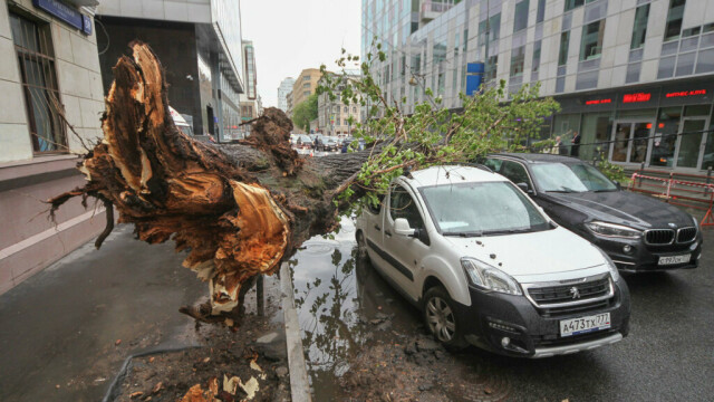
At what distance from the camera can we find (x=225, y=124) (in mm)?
40344

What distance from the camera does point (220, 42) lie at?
26172mm

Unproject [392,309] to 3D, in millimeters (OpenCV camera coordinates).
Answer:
(468, 1449, 4652)

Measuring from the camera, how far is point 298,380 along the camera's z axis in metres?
3.10

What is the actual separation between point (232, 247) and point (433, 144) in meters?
3.71

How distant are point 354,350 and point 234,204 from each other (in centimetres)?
230

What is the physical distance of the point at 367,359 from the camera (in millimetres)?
3613

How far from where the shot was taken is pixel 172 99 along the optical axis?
885 inches

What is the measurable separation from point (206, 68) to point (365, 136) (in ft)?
91.1

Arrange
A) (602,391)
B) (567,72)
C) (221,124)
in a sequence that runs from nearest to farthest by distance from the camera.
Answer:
(602,391) → (567,72) → (221,124)

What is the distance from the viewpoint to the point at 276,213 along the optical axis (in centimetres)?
227

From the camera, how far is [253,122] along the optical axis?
3.24 metres

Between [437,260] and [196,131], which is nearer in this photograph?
[437,260]

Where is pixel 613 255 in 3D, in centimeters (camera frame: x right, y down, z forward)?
(352, 74, 480)

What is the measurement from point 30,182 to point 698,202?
15190 mm

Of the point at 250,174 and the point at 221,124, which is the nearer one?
the point at 250,174

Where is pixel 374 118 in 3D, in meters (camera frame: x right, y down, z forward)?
(0.28, -1.31, 5.56)

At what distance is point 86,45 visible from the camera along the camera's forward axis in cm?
704

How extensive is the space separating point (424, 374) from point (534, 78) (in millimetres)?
25654

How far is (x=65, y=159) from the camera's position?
5824 millimetres

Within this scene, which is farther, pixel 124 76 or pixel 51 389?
pixel 51 389

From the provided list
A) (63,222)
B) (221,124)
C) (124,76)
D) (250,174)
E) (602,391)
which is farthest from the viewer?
(221,124)

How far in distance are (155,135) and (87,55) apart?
23.3 feet
